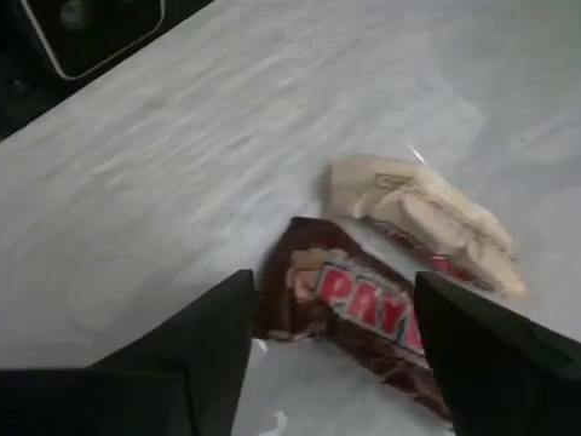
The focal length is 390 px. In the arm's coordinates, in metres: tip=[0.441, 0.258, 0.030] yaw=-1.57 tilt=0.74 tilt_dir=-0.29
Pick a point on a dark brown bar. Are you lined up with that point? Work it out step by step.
Dark brown bar: at (364, 317)
Going straight down, the gripper lands at: (333, 289)
Offset right in the image ≈ 0.008 m
Offset up in the image ≈ -0.008 m
Image right, in the arm's axes = (cos(yaw), sin(yaw)) = (cos(-1.57), sin(-1.57)) = (0.001, -1.000)
Image up, in the arm's axes = (-sin(yaw), cos(yaw)) = (1.000, 0.001)
Move = offset right × image right + offset up × image up = 0.008 × (0.001, -1.000) + (-0.008) × (1.000, 0.001) = (-0.008, -0.008) m
Goal = tip + move = (0.441, 0.258) + (-0.008, -0.008) = (0.433, 0.250) m
Length of the move = √((-0.008)² + (-0.008)²) = 0.011 m
Lined up (within 0.02 m)? 0.011 < 0.02, so yes
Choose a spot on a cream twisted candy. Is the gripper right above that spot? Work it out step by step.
Cream twisted candy: at (425, 218)
Going straight down, the gripper lands at: (333, 289)
Offset right in the image ≈ 0.033 m
Offset up in the image ≈ 0.024 m
Image right, in the arm's axes = (cos(yaw), sin(yaw)) = (cos(-1.57), sin(-1.57)) = (0.001, -1.000)
Image up, in the arm's axes = (-sin(yaw), cos(yaw)) = (1.000, 0.001)
Move = offset right × image right + offset up × image up = 0.033 × (0.001, -1.000) + 0.024 × (1.000, 0.001) = (0.024, -0.033) m
Goal = tip + move = (0.441, 0.258) + (0.024, -0.033) = (0.465, 0.225) m
Length of the move = √(0.024² + (-0.033)²) = 0.041 m
Lined up (within 0.02 m)? 0.041 ≥ 0.02, so no
